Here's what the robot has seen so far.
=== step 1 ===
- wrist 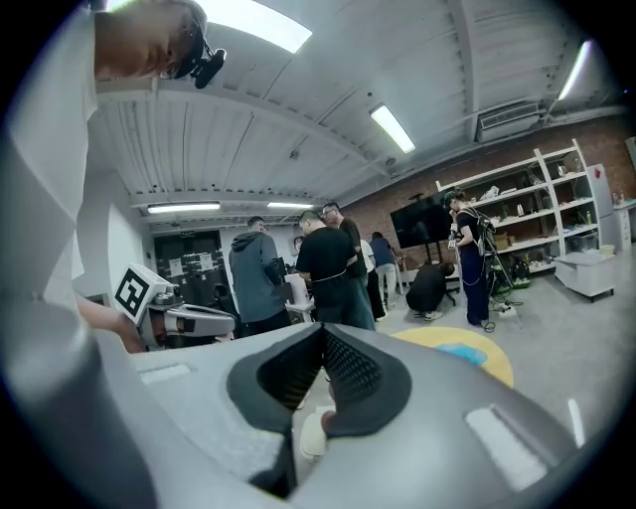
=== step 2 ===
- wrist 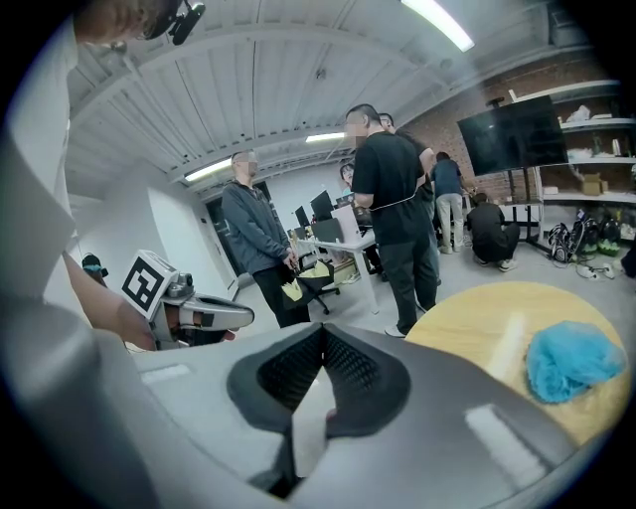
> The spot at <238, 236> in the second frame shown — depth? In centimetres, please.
approximately 91 cm
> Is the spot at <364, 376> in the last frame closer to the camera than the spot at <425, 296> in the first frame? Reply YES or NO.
YES
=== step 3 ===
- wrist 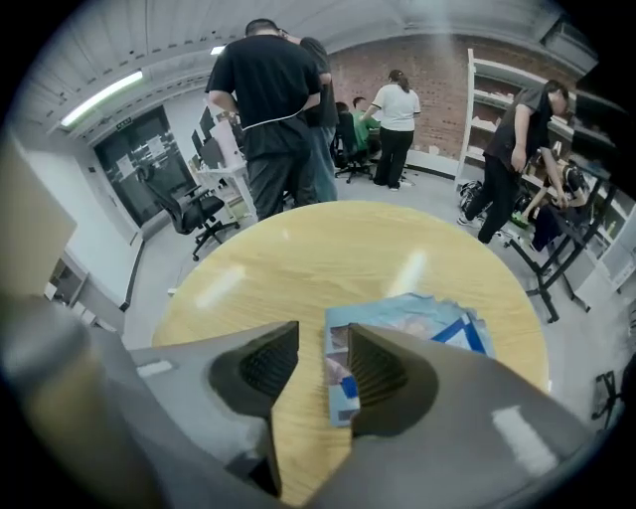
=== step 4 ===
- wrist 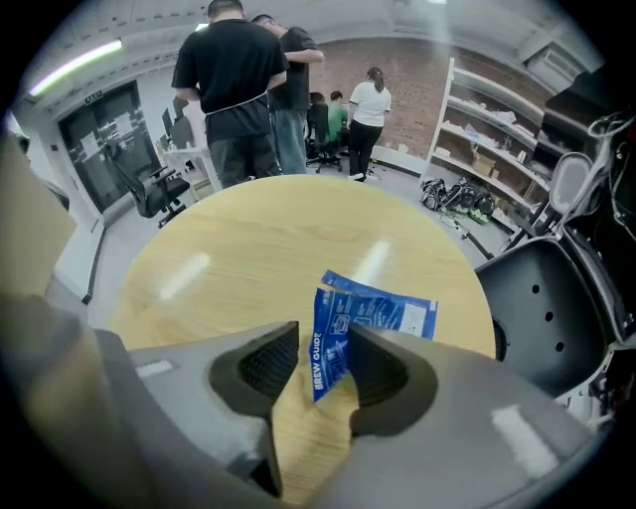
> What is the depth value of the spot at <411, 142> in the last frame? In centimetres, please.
approximately 214 cm
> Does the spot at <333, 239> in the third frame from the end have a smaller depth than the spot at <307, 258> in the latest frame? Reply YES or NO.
NO
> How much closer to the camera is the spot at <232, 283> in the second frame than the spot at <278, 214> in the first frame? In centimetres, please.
65 cm
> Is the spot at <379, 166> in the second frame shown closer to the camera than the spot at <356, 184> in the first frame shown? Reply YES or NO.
YES
